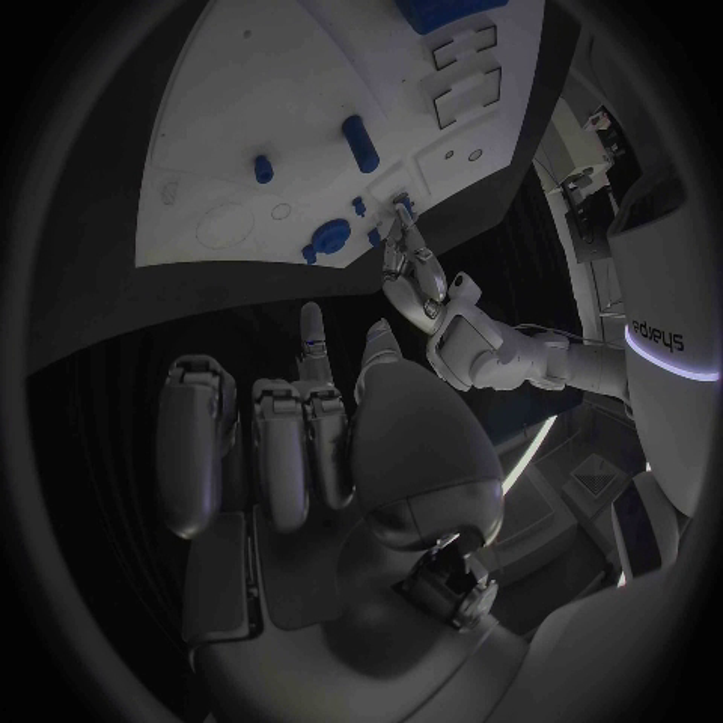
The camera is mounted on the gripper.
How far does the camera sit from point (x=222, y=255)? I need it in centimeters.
20
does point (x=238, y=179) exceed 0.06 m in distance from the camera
Yes
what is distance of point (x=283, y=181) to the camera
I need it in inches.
6
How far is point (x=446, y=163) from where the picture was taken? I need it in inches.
8
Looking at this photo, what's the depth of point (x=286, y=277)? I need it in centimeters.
36
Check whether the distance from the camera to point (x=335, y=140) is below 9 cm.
No
